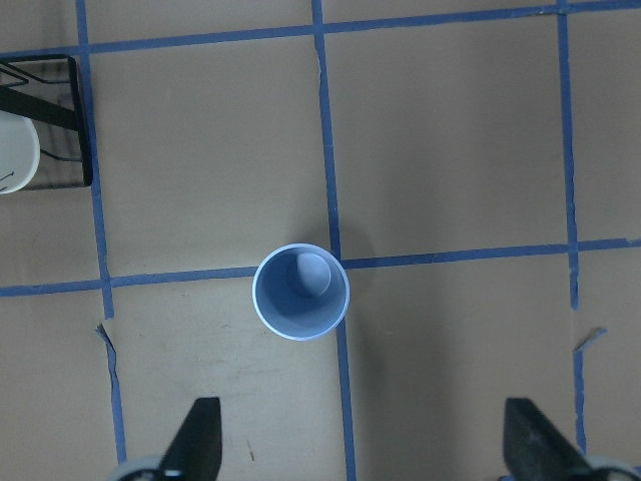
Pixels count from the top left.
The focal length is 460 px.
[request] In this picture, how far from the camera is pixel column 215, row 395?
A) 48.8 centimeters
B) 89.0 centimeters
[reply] A
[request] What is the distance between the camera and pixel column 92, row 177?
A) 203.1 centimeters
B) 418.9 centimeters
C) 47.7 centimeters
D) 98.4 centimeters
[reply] C
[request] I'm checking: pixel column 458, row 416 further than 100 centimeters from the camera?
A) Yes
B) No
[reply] B
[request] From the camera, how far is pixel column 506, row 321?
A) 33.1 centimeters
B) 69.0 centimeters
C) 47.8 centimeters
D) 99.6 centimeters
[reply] C
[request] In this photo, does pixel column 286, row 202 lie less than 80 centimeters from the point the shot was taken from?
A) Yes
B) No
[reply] A
